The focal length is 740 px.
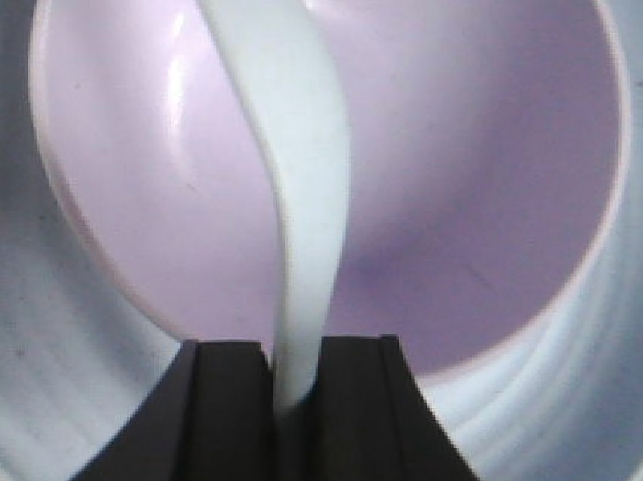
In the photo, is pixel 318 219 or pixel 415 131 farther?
pixel 415 131

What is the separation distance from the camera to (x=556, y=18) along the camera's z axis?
0.182m

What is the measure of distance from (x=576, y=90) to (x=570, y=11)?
19mm

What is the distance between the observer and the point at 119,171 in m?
0.177

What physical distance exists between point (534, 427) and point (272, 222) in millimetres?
94

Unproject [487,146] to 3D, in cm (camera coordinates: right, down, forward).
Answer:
(4.4, -2.5, 19.5)

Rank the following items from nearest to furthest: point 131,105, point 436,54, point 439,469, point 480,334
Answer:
1. point 439,469
2. point 480,334
3. point 131,105
4. point 436,54

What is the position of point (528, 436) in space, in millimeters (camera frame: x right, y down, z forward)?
(58, 55, 213)

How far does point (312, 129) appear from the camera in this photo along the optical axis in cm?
9.5

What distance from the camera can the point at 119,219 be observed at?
6.51 inches

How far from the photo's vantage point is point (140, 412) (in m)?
0.092

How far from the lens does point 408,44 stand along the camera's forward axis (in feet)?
0.697

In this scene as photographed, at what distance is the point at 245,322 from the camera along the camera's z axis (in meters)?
0.167

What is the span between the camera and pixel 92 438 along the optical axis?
186 millimetres

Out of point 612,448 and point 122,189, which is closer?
point 122,189

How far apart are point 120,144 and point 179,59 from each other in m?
0.034

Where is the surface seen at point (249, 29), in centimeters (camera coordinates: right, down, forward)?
(-0.9, -2.6, 9.1)

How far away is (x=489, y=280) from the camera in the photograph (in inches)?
6.80

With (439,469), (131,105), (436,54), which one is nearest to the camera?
(439,469)

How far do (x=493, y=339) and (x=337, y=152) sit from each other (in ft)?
0.254

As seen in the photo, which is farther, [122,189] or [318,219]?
[122,189]

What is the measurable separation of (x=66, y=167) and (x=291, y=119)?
0.081m

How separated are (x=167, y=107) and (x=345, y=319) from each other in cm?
7.5
